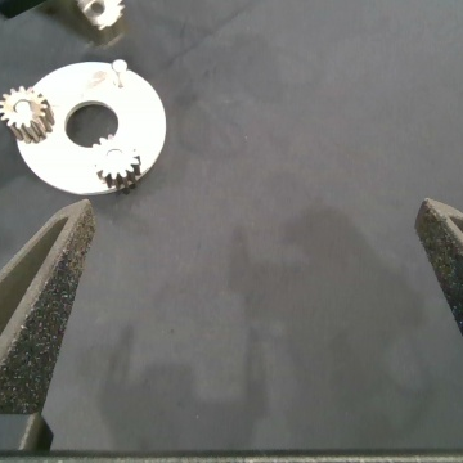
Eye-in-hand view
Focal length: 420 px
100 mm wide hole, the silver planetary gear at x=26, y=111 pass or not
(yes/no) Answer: Yes
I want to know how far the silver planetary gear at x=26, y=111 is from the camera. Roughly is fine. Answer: It's 15 in away.
